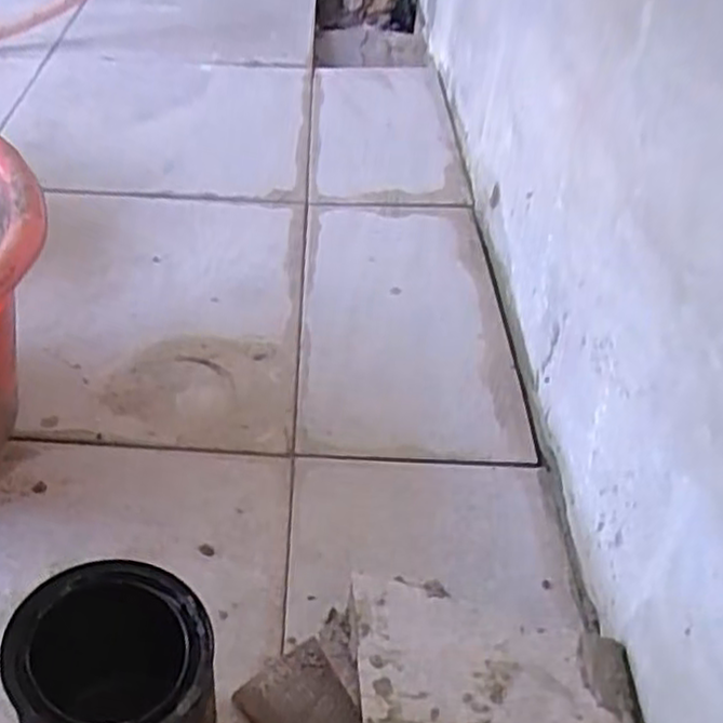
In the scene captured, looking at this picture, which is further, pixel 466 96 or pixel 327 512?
pixel 466 96

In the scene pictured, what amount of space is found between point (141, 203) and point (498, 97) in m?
0.412

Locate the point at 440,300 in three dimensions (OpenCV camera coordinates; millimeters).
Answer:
(76, -56, 840)

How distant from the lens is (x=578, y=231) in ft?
2.100

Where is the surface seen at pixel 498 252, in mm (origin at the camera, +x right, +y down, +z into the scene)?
(133, -104, 848)

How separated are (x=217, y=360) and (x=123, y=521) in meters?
0.207

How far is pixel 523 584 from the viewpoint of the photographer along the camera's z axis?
560 millimetres

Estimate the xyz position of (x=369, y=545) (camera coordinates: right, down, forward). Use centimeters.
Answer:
(0.4, 13.6, 57.2)

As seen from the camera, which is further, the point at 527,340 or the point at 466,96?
the point at 466,96

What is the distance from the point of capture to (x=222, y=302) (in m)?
0.802

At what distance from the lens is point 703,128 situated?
0.459m

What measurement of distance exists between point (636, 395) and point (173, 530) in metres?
0.321

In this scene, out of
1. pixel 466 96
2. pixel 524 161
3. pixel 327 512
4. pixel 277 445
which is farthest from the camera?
pixel 466 96

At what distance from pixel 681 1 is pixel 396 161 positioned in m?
0.665

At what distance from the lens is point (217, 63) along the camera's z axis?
1308 millimetres

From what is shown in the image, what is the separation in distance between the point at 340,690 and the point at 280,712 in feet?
0.129

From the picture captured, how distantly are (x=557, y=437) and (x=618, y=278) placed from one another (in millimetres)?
148

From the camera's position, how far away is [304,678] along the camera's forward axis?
47.0 centimetres

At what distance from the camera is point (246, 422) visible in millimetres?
664

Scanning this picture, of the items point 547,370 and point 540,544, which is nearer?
point 540,544

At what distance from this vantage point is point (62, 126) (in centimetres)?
108.0

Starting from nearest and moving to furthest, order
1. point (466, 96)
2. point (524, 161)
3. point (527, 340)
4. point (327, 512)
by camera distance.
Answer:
point (327, 512), point (527, 340), point (524, 161), point (466, 96)

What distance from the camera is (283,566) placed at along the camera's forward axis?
1.787ft
